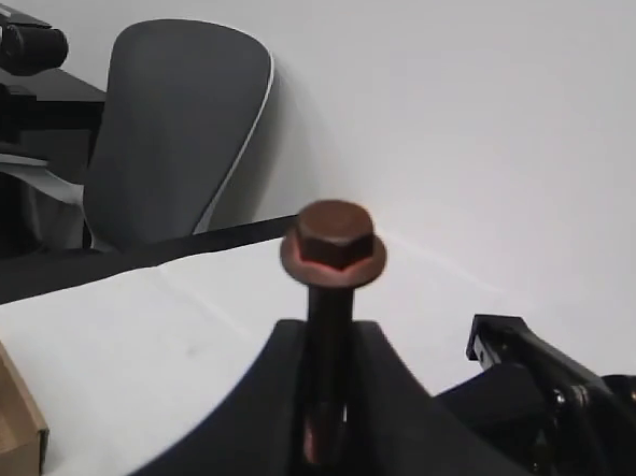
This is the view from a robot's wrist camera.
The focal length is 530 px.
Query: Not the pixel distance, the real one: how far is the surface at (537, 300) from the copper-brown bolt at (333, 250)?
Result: roughly 28.5in
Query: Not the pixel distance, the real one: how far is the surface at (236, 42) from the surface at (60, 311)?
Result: roughly 25.5in
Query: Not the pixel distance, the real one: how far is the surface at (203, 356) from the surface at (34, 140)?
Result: roughly 39.2in
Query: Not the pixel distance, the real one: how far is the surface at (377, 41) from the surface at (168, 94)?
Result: roughly 17.5in
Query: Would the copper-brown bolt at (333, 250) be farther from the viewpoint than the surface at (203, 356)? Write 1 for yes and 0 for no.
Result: 0
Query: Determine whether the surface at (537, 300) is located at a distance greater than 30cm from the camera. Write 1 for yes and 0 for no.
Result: 1
